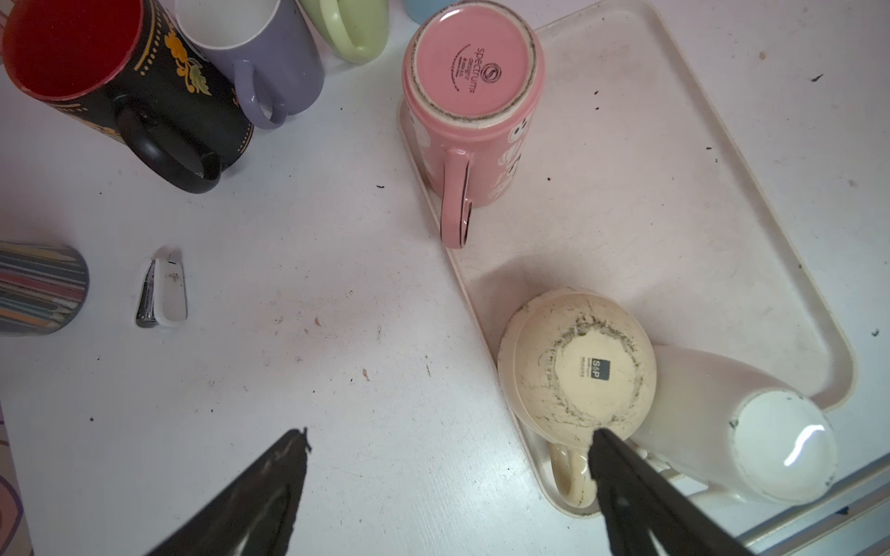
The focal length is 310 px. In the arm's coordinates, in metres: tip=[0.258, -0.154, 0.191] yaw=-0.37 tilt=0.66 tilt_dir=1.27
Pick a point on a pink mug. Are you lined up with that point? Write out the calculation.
Pink mug: at (474, 56)
Going straight down, the gripper lands at: (455, 378)
Offset right in the image: about 0.014 m
Offset up in the image: about 0.187 m
Image right, in the arm's axes = (cos(yaw), sin(yaw)) = (cos(-0.37), sin(-0.37)) = (0.932, -0.362)
Image up, in the arm's axes = (-sin(yaw), cos(yaw)) = (0.362, 0.932)
Move = offset right * image right + offset up * image up = 0.014 * (0.932, -0.362) + 0.187 * (0.362, 0.932) = (0.081, 0.169) m
Goal = tip + move = (0.258, -0.154) + (0.081, 0.169) = (0.339, 0.015) m
Length of the move = sqrt(0.081^2 + 0.169^2) = 0.187 m
Lined up (within 0.02 m)? 0.187 >= 0.02, so no
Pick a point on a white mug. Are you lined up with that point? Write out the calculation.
White mug: at (730, 425)
Going straight down, the gripper lands at: (455, 378)
Offset right in the image: about 0.145 m
Offset up in the image: about -0.010 m
Image right, in the arm's axes = (cos(yaw), sin(yaw)) = (cos(-0.37), sin(-0.37)) = (0.932, -0.362)
Image up, in the arm's axes = (-sin(yaw), cos(yaw)) = (0.362, 0.932)
Move = offset right * image right + offset up * image up = 0.145 * (0.932, -0.362) + (-0.010) * (0.362, 0.932) = (0.132, -0.062) m
Goal = tip + move = (0.258, -0.154) + (0.132, -0.062) = (0.390, -0.216) m
Length of the move = sqrt(0.132^2 + (-0.062)^2) = 0.146 m
Lined up (within 0.02 m)? 0.146 >= 0.02, so no
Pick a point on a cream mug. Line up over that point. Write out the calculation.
Cream mug: at (576, 357)
Going straight down, the gripper lands at: (455, 378)
Offset right in the image: about 0.072 m
Offset up in the image: about 0.022 m
Image right, in the arm's axes = (cos(yaw), sin(yaw)) = (cos(-0.37), sin(-0.37)) = (0.932, -0.362)
Image up, in the arm's axes = (-sin(yaw), cos(yaw)) = (0.362, 0.932)
Move = offset right * image right + offset up * image up = 0.072 * (0.932, -0.362) + 0.022 * (0.362, 0.932) = (0.075, -0.006) m
Goal = tip + move = (0.258, -0.154) + (0.075, -0.006) = (0.333, -0.160) m
Length of the move = sqrt(0.075^2 + (-0.006)^2) = 0.075 m
Lined up to begin with (within 0.02 m)? 0.075 >= 0.02, so no
